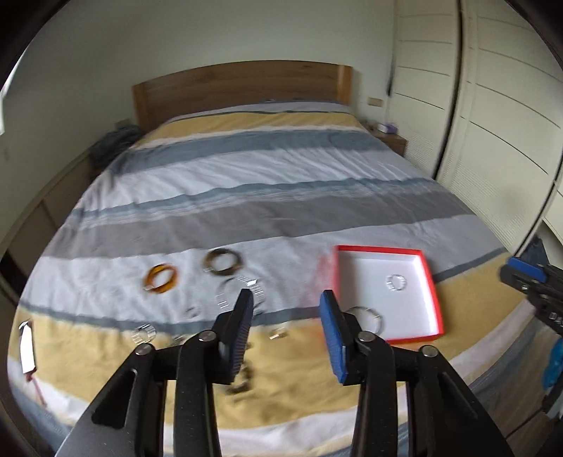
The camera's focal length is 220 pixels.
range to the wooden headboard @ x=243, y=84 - 1375 mm.
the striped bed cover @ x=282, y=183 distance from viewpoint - 693 mm.
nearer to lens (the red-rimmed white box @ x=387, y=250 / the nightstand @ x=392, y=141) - The red-rimmed white box.
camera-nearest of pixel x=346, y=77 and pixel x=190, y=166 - Pixel x=190, y=166.
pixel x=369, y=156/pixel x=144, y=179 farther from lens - Pixel x=369, y=156.
